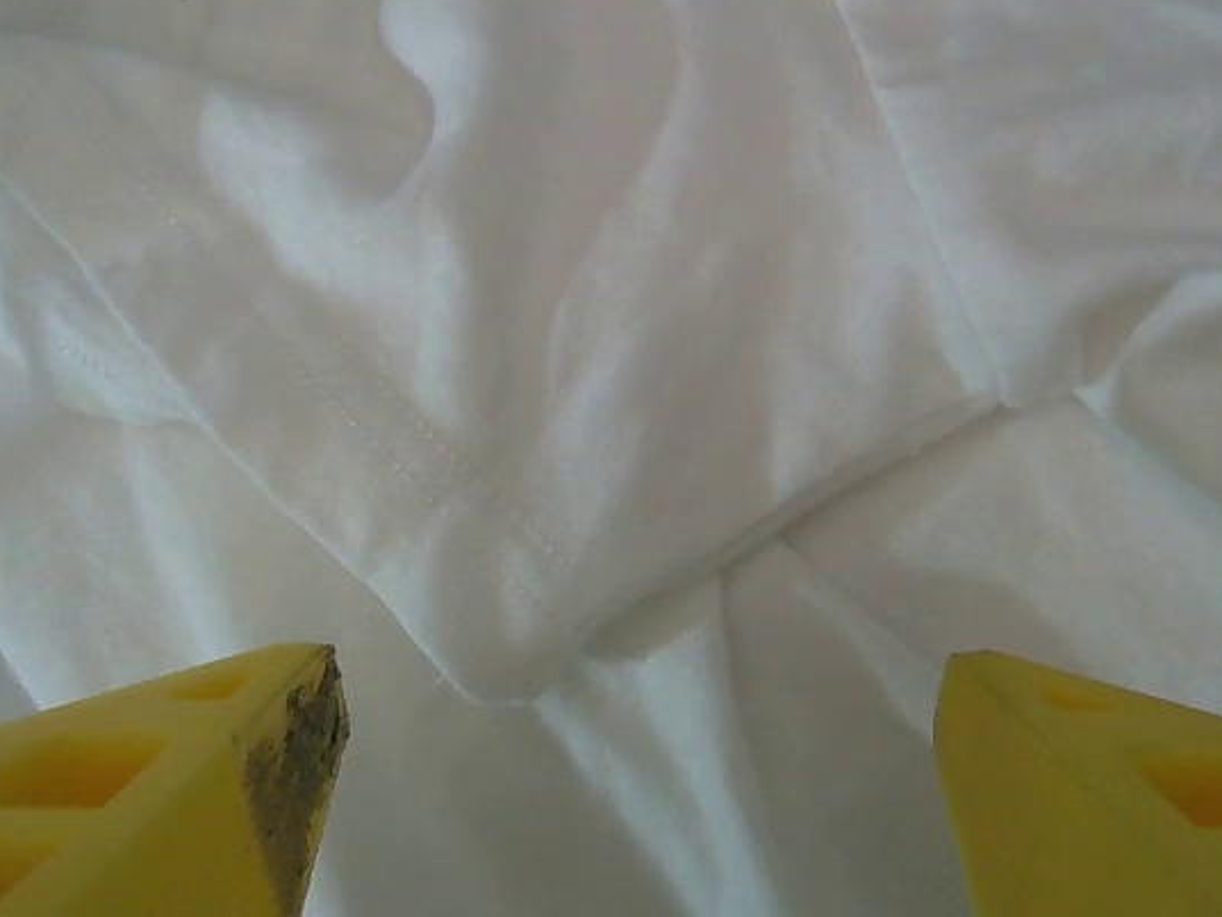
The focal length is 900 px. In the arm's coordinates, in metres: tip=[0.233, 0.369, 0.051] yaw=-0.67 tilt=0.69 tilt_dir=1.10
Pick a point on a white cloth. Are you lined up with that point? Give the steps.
White cloth: pixel (447, 233)
Where the gripper would land if it went straight down: (677, 657)
Gap right in the picture ≈ -0.036 m
Gap up in the picture ≈ 0.065 m
Picture right, in the arm's axes = (cos(yaw), sin(yaw)) = (cos(-0.67), sin(-0.67)) = (0.784, -0.621)
Picture up, in the arm's axes = (-sin(yaw), cos(yaw)) = (0.621, 0.784)
Move = gap right × picture right + gap up × picture up = -0.036 × (0.784, -0.621) + 0.065 × (0.621, 0.784) = (0.012, 0.073) m
Goal = tip + move = (0.233, 0.369) + (0.012, 0.073) = (0.245, 0.442) m
Length of the move = √(0.012² + 0.073²) = 0.074 m
Lined up (within 0.02 m)? 0.074 ≥ 0.02, so no
